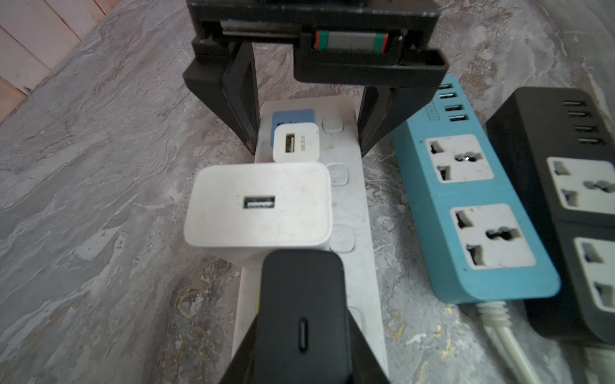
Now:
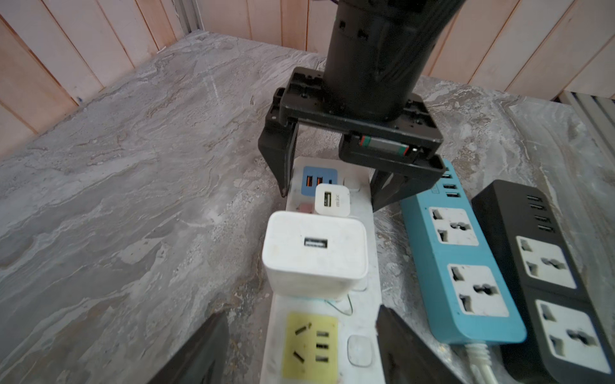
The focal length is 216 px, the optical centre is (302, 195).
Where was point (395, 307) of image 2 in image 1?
[388, 268]
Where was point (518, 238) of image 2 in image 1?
[550, 160]
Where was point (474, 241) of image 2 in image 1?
[487, 174]
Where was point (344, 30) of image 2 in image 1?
moved
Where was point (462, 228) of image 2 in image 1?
[471, 160]
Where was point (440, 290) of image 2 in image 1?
[442, 243]
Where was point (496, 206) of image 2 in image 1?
[519, 122]
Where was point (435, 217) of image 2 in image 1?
[434, 151]
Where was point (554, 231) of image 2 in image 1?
[604, 143]
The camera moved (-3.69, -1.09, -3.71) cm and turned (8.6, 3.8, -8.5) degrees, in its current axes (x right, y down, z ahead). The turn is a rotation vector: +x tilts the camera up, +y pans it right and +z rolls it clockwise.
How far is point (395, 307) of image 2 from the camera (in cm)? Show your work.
Same point in image 1: (388, 268)
Lens distortion: small, but non-square pixels can throw off triangulation
Depth by eye ~ 17.9 cm
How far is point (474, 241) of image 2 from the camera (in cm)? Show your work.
Same point in image 1: (487, 174)
Lens distortion: small
Corrected for the turn = (487, 174) rotated by (-8.6, -3.8, 8.5) degrees = (463, 232)
Shift in x = 463 - 474 = -11 px
Pixels from centre = 463 - 302 = 161 px
Depth = (focal length * move right - pixels from centre * move ahead) / shift = (216 * (-3.69) - 161 * (-3.71)) / (-11) = (-797.04 - (-597.31)) / (-11) = -199.73 / (-11) = 18.2 cm
